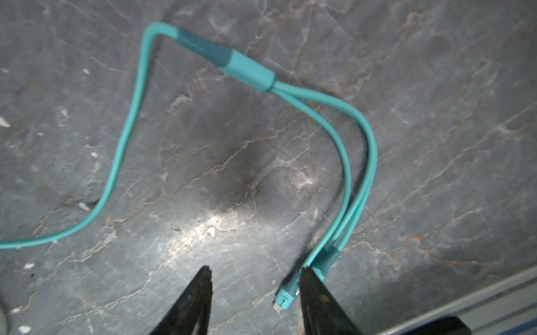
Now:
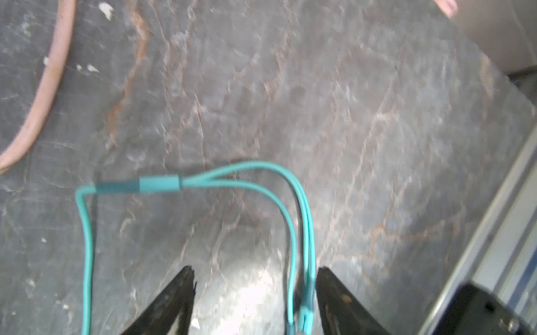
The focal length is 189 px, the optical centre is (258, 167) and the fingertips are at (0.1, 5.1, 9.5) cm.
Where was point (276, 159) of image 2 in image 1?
[368, 116]
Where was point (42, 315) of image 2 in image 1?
[69, 151]
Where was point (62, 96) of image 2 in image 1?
out of view
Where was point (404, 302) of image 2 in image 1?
[393, 304]
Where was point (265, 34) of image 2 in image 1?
out of view
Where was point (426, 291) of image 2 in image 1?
[417, 305]
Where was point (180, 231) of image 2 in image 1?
[233, 139]
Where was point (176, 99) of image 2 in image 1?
out of view
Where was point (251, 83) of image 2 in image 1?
[396, 0]
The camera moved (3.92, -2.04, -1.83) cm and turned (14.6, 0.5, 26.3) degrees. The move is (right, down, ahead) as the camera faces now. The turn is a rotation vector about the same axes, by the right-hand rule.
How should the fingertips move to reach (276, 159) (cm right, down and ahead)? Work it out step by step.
In image 1: (368, 116)
Lens distortion: small
With the camera's turn undone = (368, 116) rotated by (-14.6, -0.5, -26.3) degrees = (338, 124)
Shift in x = 338 − 276 = 62 px
Pixels from centre = 338 − 258 = 80 px
Depth = (focal length × move right − pixels from centre × move ahead) ÷ shift = (189 × 3.92 − 80 × (-1.83)) ÷ 62 = (740.88 − (-146.4)) ÷ 62 = 887.28 ÷ 62 = 14.3 cm
Right of the camera = (x − centre x) × depth ÷ focal length = (276 − 258) × 14.3 ÷ 189 = 1.4 cm
Down from the camera = (y − centre y) × depth ÷ focal length = (159 − 167) × 14.3 ÷ 189 = -0.6 cm
From the fingertips = (right, down, depth) − fingertips = (1.4, -0.6, 14.3) − (0.1, 5.1, 9.5) = (1.3, -5.7, 4.8) cm
Is that point where the fingertips would close? no
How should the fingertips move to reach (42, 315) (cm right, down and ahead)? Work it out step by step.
In image 1: (69, 151)
Lens distortion: small
With the camera's turn undone = (69, 151) rotated by (-14.6, -0.5, -26.3) degrees = (77, 292)
Shift in x = 77 − 42 = 35 px
Pixels from centre = 77 − 258 = -181 px
Depth = (focal length × move right − pixels from centre × move ahead) ÷ shift = (189 × 3.92 − (-181) × (-1.83)) ÷ 35 = (740.88 − 331.23) ÷ 35 = 409.65 ÷ 35 = 11.7 cm
Right of the camera ≈ -13.4 cm
Down from the camera ≈ 8.6 cm
From the fingertips = (right, down, depth) − fingertips = (-13.4, 8.6, 11.7) − (0.1, 5.1, 9.5) = (-13.5, 3.5, 2.2) cm
Is that point where the fingertips would close? no
